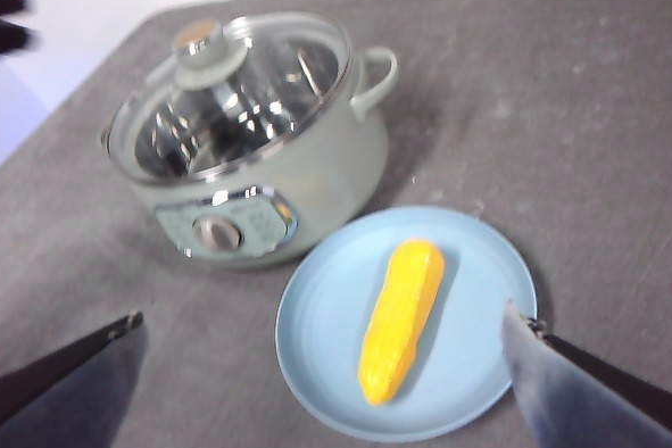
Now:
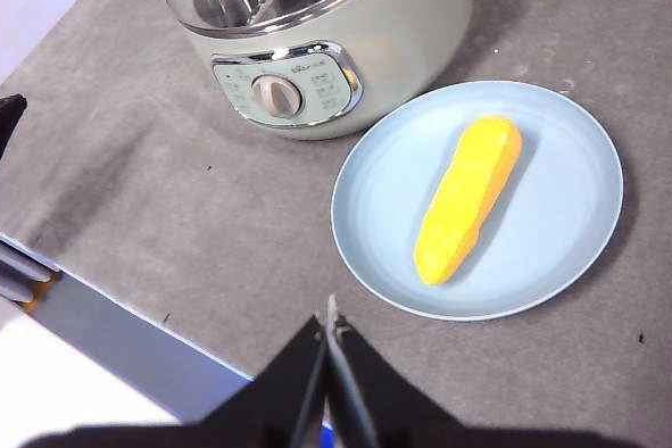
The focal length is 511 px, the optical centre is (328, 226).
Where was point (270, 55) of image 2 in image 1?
[209, 199]
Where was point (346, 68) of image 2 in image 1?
[280, 206]
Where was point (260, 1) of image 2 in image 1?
[197, 147]
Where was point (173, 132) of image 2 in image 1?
[116, 269]
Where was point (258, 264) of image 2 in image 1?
[205, 399]
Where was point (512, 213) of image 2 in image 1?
[444, 327]
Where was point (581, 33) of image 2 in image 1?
[483, 162]
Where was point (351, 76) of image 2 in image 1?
[286, 213]
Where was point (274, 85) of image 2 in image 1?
[214, 225]
